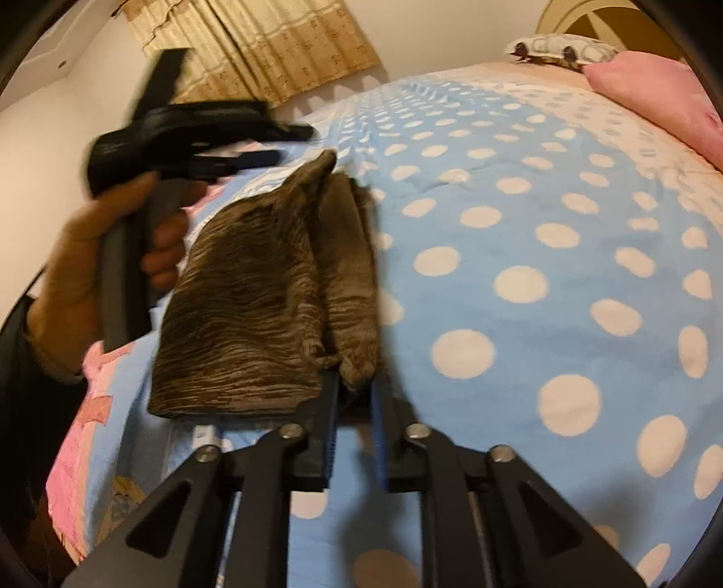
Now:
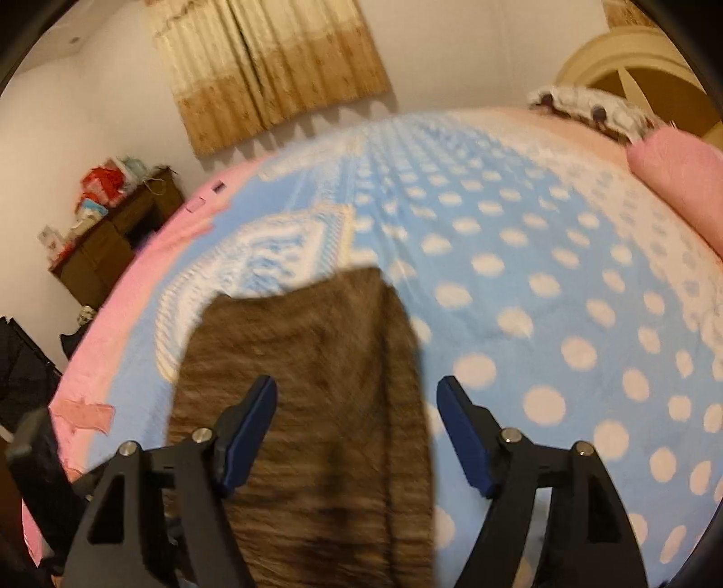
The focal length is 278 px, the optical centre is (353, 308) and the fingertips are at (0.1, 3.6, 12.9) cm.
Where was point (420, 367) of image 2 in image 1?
[376, 214]
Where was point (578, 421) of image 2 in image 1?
[515, 223]
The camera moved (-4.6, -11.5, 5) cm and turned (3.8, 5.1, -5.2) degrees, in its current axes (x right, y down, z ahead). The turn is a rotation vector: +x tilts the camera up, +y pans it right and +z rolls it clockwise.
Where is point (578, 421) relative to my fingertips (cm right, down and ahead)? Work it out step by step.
In image 1: (515, 223)
Lens distortion: too large to triangulate
Estimated depth ~ 12.9 cm
Right of the camera ~ 15.2 cm
Down from the camera ~ 7.6 cm
From the fingertips = (right, down, depth) - fingertips = (15.2, 7.6, 12.9) - (0.1, 3.6, 12.9) = (15.1, 4.0, 0.0) cm
Is that point where the fingertips would close? no
